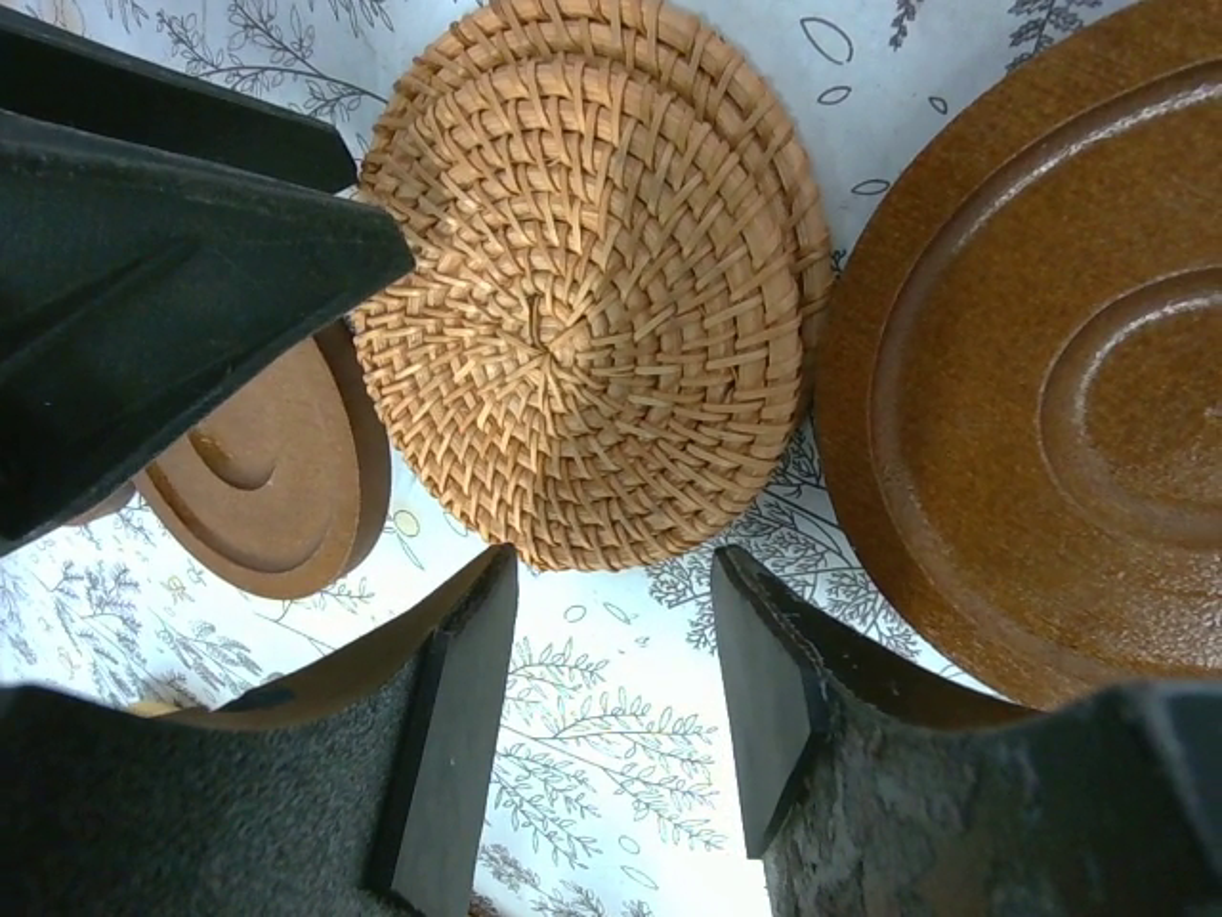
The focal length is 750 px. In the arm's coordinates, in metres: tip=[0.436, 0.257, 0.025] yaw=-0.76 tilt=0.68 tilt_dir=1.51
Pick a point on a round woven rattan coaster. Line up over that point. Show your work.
Round woven rattan coaster: pixel (587, 363)
Where the gripper would land: (622, 553)
Gap right in the image ≈ -0.008 m
Gap up in the image ≈ 0.038 m
Image right, in the arm's axes = (cos(yaw), sin(yaw)) = (cos(-0.76), sin(-0.76)) = (0.725, -0.689)
Image up, in the arm's axes = (-sin(yaw), cos(yaw)) = (0.689, 0.725)
Move = gap right · image right + gap up · image up = -0.008 · (0.725, -0.689) + 0.038 · (0.689, 0.725) = (0.020, 0.033) m
Goal = tip + move = (0.436, 0.257) + (0.020, 0.033) = (0.456, 0.290) m
Length of the move = √(0.020² + 0.033²) = 0.039 m
Already lined up (within 0.02 m)? 0.039 ≥ 0.02, so no
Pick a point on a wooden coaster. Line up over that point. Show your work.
Wooden coaster: pixel (1020, 362)
Where the gripper would land: (622, 553)
Gap right in the image ≈ 0.066 m
Gap up in the image ≈ 0.046 m
Image right, in the arm's axes = (cos(yaw), sin(yaw)) = (cos(-0.76), sin(-0.76)) = (0.725, -0.689)
Image up, in the arm's axes = (-sin(yaw), cos(yaw)) = (0.689, 0.725)
Move = gap right · image right + gap up · image up = 0.066 · (0.725, -0.689) + 0.046 · (0.689, 0.725) = (0.080, -0.012) m
Goal = tip + move = (0.436, 0.257) + (0.080, -0.012) = (0.516, 0.245) m
Length of the move = √(0.080² + (-0.012)²) = 0.081 m
Already lined up (within 0.02 m)? 0.081 ≥ 0.02, so no
